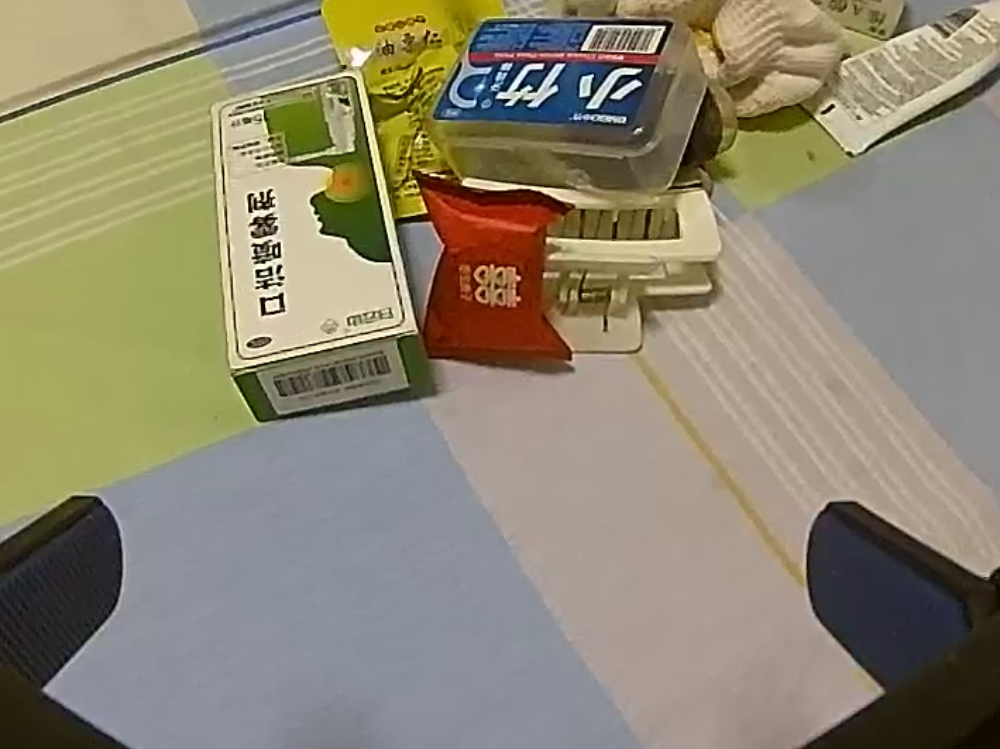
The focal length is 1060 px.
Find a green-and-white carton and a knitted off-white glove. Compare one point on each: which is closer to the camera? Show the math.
Green-and-white carton: at (323, 236), depth ≈ 32.0 cm
Knitted off-white glove: at (753, 24), depth ≈ 38.2 cm
Comparison: 32.0 < 38.2
Closer to the camera: green-and-white carton
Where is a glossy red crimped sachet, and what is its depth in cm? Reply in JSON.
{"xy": [492, 278], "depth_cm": 30.9}
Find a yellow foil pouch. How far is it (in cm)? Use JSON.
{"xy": [387, 31], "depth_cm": 39.2}
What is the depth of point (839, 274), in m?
0.368
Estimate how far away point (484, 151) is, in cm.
34.8
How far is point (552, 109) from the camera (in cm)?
33.1
